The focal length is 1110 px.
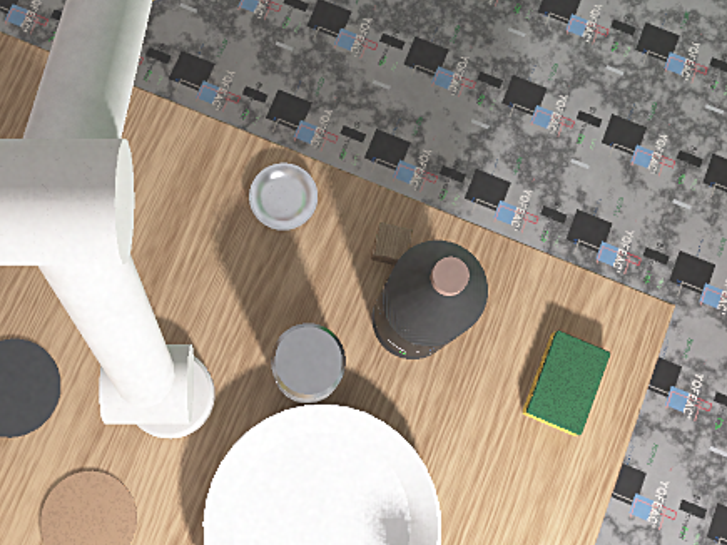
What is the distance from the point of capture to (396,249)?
119.4 cm

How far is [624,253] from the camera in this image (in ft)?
6.452

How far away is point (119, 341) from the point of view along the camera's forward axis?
0.774m

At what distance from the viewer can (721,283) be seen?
1.969 m

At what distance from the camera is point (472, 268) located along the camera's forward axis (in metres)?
0.968

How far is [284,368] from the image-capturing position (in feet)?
3.590

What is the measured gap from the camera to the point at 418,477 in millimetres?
1162

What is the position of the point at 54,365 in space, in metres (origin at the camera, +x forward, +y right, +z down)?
(1.185, -0.332, 0.100)

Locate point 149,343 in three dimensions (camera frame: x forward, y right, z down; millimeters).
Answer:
(822, -159, 53)

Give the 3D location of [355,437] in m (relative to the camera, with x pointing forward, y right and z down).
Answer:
(1.191, -0.009, 0.174)

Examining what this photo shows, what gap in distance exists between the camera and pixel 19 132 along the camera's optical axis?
1226 mm

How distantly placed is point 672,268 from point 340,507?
100.1cm

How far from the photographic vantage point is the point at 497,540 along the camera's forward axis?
1190 millimetres
